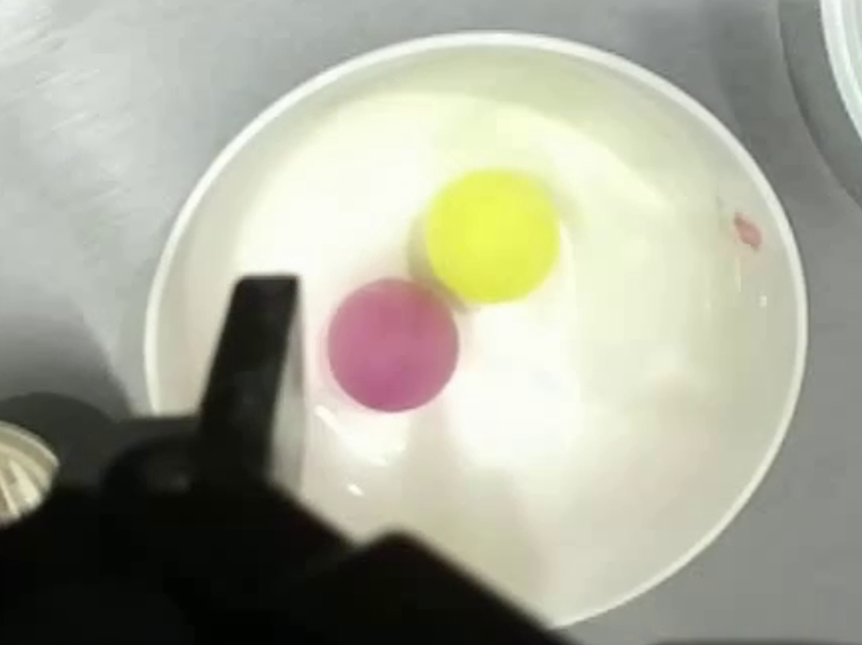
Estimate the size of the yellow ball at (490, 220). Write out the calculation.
Actual span ≈ 4.0 cm
Edges: (490, 167), (490, 306)
Apparent span = 306 - 167 = 139 px
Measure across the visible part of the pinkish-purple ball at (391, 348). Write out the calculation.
Actual span ≈ 4.0 cm
Edges: (391, 278), (391, 413)
Apparent span = 413 - 278 = 135 px
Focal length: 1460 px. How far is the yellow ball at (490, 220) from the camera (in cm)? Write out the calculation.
Distance from the camera = focal length × actual span / apparent span = 1460 × 4.0 / 139 = 42.0 cm
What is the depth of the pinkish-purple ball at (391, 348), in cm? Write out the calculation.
Distance from the camera = focal length × actual span / apparent span = 1460 × 4.0 / 135 = 43.3 cm
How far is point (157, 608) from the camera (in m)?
0.108
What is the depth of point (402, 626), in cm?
9.1
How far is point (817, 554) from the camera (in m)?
0.495
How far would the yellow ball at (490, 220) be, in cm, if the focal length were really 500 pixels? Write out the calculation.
Distance from the camera = focal length × actual span / apparent span = 500 × 4.0 / 139 = 14.4 cm
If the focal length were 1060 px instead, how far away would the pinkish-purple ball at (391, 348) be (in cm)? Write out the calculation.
Distance from the camera = focal length × actual span / apparent span = 1060 × 4.0 / 135 = 31.4 cm
